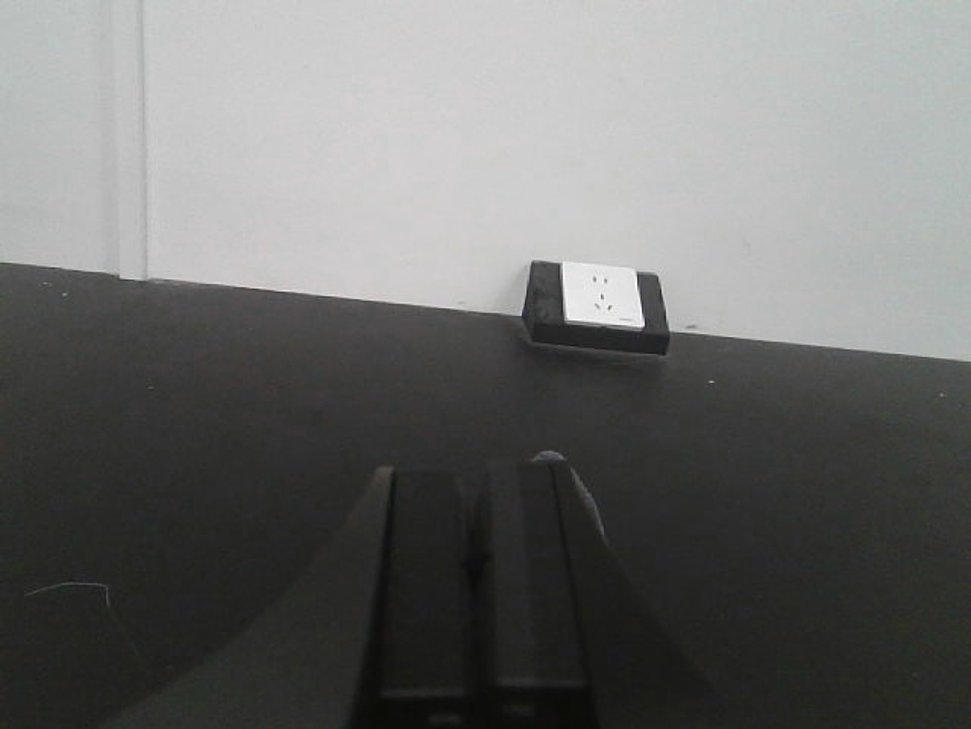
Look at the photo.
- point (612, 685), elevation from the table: 20.7 cm
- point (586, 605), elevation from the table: 20.5 cm
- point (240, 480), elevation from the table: 0.0 cm
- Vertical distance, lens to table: 26.1 cm
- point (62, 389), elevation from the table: 0.0 cm
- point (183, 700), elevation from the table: 20.7 cm
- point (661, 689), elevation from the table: 20.8 cm
